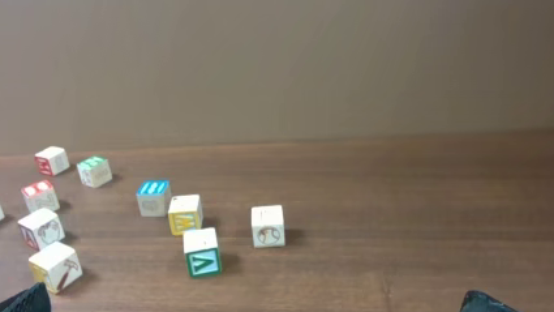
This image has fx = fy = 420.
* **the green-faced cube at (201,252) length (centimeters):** 4.1
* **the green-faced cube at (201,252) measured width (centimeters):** 2.8
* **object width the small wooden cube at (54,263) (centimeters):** 4.1
